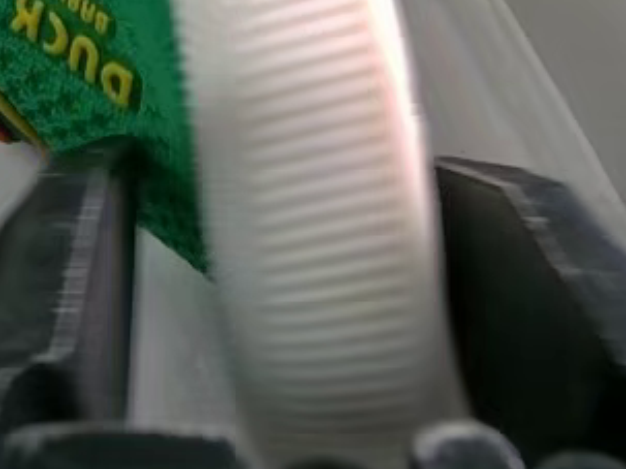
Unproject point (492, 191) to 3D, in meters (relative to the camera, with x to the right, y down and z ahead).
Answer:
(0.017, -0.004, 0.080)

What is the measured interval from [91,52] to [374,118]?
44 millimetres

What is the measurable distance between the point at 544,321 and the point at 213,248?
0.099 feet

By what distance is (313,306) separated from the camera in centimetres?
7.4

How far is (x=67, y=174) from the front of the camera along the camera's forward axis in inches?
3.49

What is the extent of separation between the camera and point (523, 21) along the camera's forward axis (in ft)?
0.622

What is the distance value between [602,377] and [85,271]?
0.137 feet

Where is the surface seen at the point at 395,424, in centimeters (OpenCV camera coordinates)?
(0.7, 1.7, 7.7)

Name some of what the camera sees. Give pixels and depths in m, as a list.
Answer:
- white sole (288,98): 0.071 m

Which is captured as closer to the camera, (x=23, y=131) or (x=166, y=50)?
(x=166, y=50)

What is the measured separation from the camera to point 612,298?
6.9 centimetres

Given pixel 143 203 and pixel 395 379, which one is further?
pixel 143 203

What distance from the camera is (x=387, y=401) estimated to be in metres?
0.076

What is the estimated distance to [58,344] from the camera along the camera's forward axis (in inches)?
2.43

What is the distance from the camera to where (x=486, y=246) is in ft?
0.266

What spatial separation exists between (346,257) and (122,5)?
1.62 inches

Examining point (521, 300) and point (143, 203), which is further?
point (143, 203)

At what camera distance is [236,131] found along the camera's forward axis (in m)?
0.073
